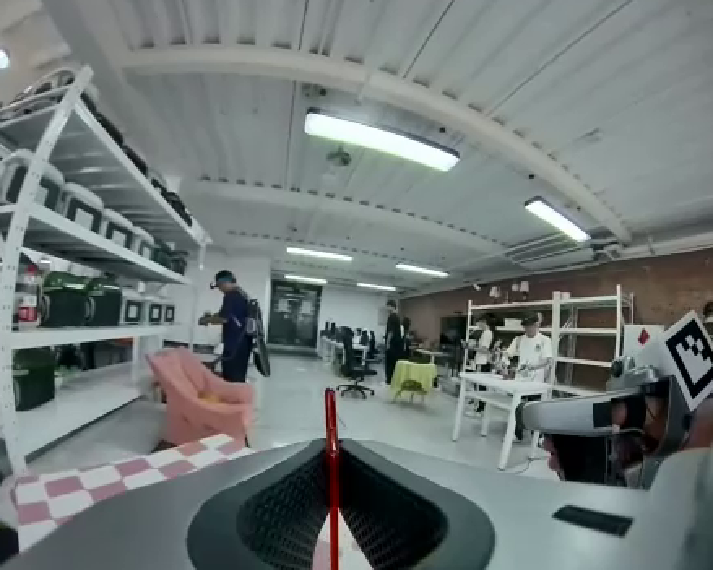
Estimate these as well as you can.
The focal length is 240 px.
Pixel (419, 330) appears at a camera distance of 530 cm.
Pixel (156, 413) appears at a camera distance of 166 cm.
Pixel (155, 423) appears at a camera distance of 149 cm.
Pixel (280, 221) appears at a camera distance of 410 cm.
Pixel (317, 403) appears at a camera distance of 325 cm.
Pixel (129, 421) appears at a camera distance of 137 cm.
